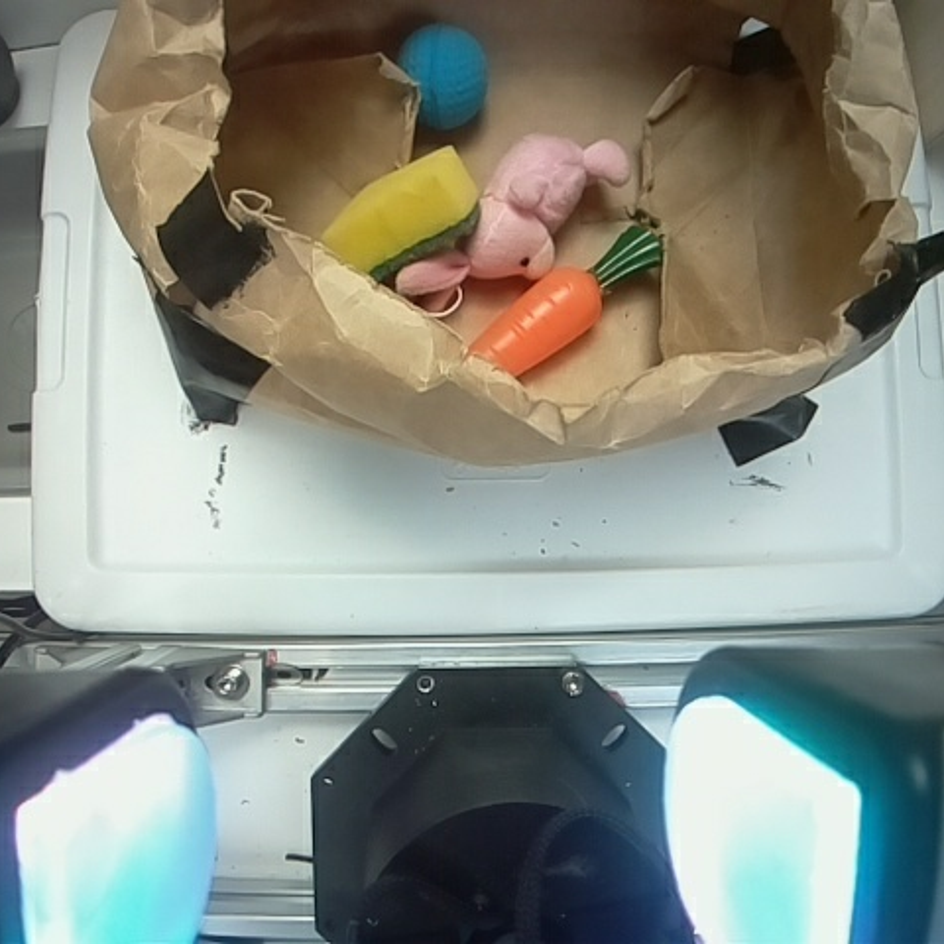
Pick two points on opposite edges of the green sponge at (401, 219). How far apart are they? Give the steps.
Physical span ≈ 3.3 cm
Opposite edges: (381, 178), (421, 257)
Span in pixels = √((421 − 381)² + (257 − 178)²) = 89 px
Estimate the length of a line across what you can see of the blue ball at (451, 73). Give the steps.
Physical span ≈ 3.0 cm
Opposite edges: (420, 85), (487, 60)
Span in pixels = √((487 − 420)² + (85 − 60)²) = 72 px
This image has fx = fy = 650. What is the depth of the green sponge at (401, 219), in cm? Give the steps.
Distance from the camera = focal length × physical span ÷ span in pixels = 650 × 3.3 ÷ 89 = 24.1 cm
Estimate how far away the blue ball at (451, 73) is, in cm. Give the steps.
Distance from the camera = focal length × physical span ÷ span in pixels = 650 × 3.0 ÷ 72 = 27.1 cm
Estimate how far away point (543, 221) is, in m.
0.259
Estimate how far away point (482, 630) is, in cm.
27.3
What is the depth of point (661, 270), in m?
0.264
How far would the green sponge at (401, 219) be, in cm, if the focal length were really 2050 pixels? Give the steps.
Distance from the camera = focal length × physical span ÷ span in pixels = 2050 × 3.3 ÷ 89 = 76.0 cm
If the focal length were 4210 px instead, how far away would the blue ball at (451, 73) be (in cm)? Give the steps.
Distance from the camera = focal length × physical span ÷ span in pixels = 4210 × 3.0 ÷ 72 = 175.4 cm
